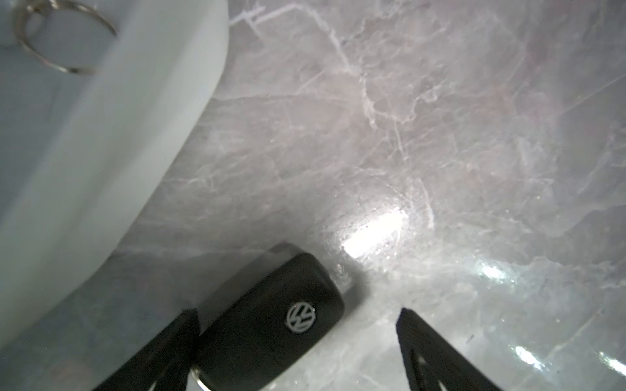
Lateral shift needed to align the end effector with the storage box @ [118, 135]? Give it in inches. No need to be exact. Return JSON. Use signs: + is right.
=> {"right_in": -3}
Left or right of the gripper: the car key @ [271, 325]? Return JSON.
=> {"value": "left"}
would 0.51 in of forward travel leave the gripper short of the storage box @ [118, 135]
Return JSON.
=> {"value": true}
